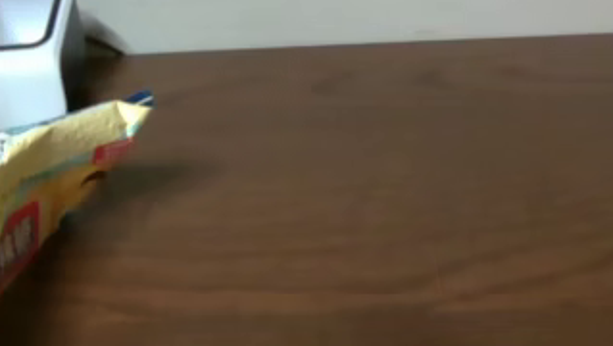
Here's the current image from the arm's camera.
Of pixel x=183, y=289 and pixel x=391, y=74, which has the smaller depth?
pixel x=183, y=289
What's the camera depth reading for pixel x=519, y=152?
436 mm
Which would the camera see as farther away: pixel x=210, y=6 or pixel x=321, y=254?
pixel x=210, y=6
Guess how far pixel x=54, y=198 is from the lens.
345 mm
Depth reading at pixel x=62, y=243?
382 mm
